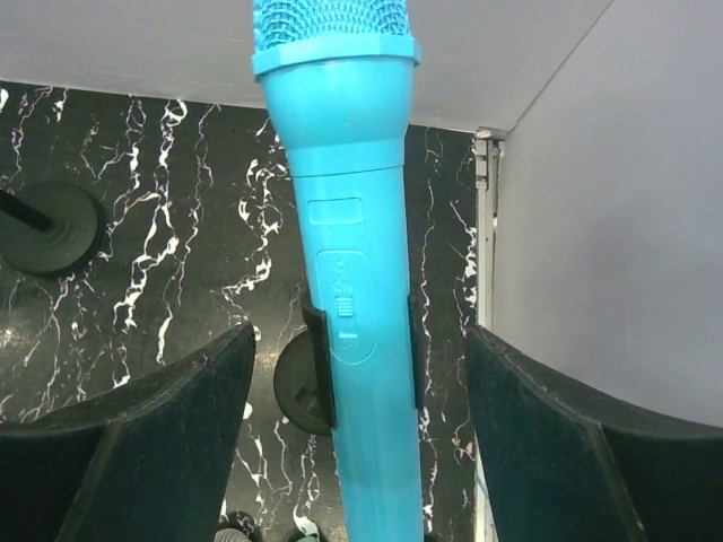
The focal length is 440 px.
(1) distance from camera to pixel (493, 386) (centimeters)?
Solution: 11.6
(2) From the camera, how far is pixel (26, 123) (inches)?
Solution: 20.3
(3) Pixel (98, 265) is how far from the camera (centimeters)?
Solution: 48.8
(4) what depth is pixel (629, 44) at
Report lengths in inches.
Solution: 13.7
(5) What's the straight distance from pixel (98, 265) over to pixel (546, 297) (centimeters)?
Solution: 47.9
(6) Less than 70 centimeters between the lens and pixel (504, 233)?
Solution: Yes
